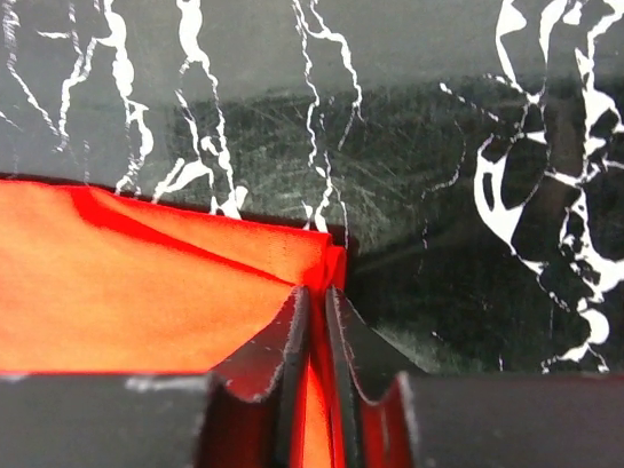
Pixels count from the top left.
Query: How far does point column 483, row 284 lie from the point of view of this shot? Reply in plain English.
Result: Along the camera's viewing axis, point column 483, row 284 is 13.4 centimeters out.
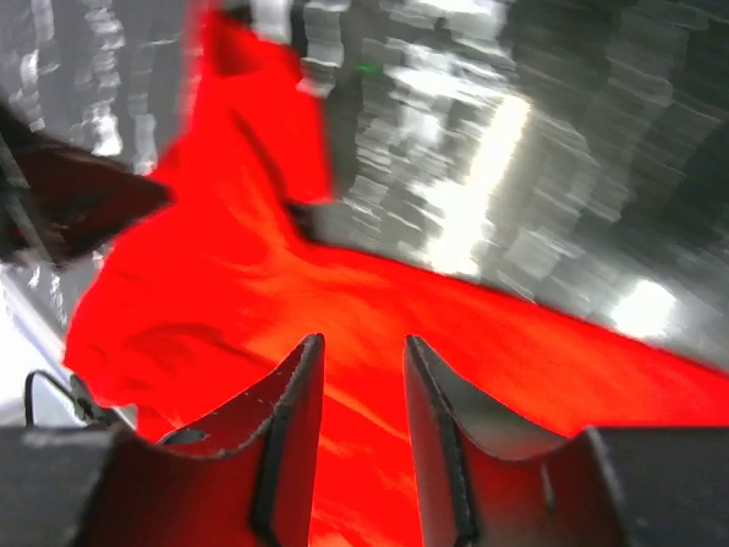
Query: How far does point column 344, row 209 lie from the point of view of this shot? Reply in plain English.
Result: Along the camera's viewing axis, point column 344, row 209 is 25.5 centimeters out.
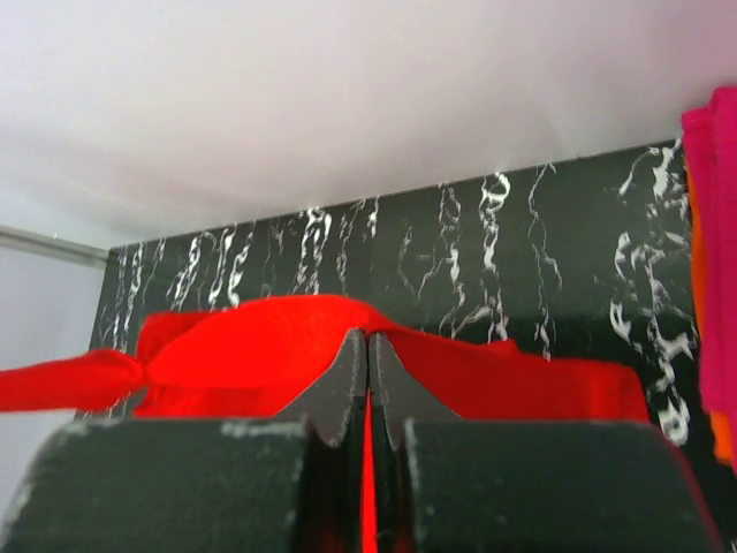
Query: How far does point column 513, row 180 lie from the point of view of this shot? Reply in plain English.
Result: Along the camera's viewing axis, point column 513, row 180 is 40.0 centimeters out.
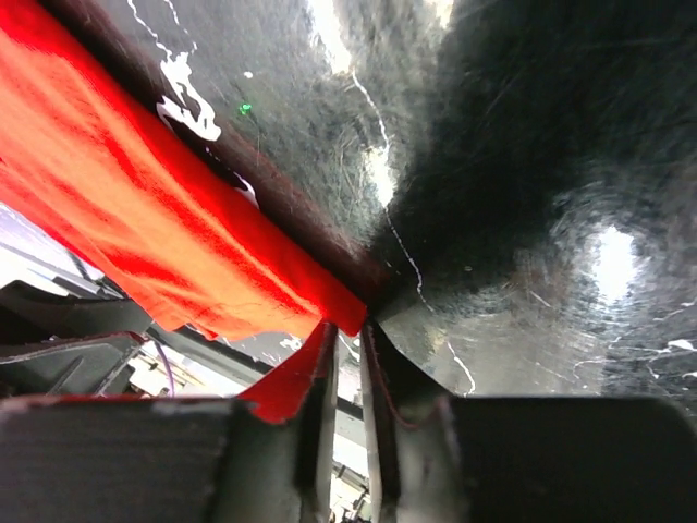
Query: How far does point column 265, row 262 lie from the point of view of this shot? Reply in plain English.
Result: Along the camera's viewing axis, point column 265, row 262 is 12.0 centimeters out.
